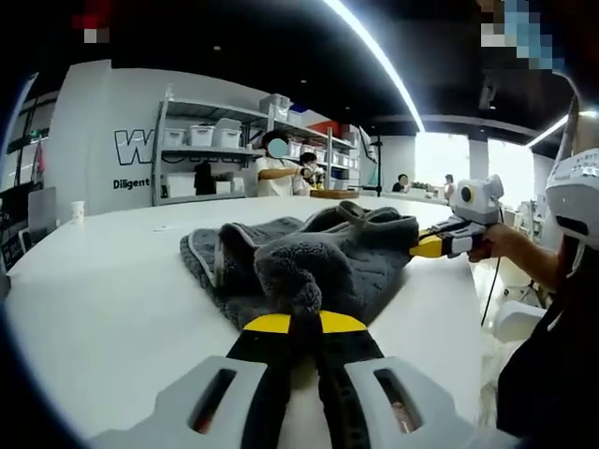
In camera coordinates, the point at <387, 93> has a depth of three hundred thirteen centimetres.
Measured from the camera, the point at <241, 160> is two hundred ninety-nine centimetres away.
The range from the camera to the point at <330, 126> is four hundred fifty-six centimetres.
From the point at <330, 126> to the point at <214, 191> it is three hundred forty-eight centimetres.
Along the camera's viewing axis, the point at <151, 166> is one hundred ninety-two centimetres out.
From the lens, the point at <431, 152> is about four hundred thirty-eight centimetres away.
Between the point at <165, 235> and the point at <214, 191>, the one that lies farther from the camera is the point at <214, 191>.
